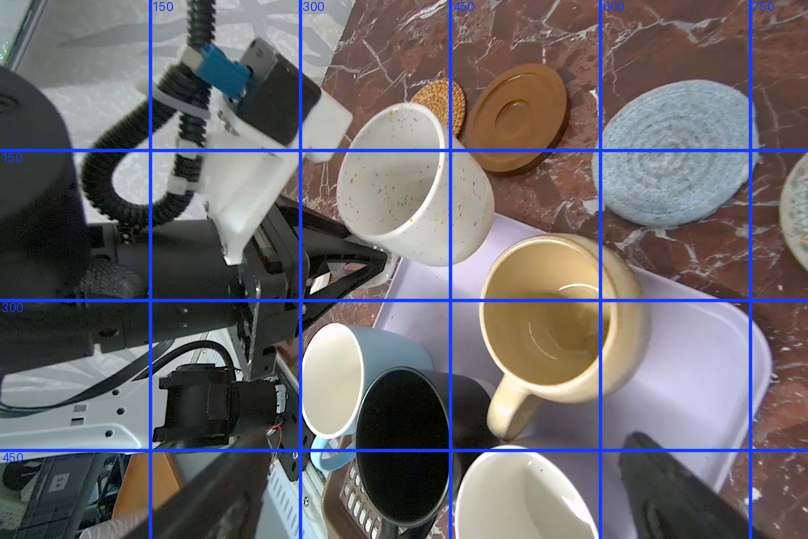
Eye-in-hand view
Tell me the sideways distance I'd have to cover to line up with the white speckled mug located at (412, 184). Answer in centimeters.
2 left

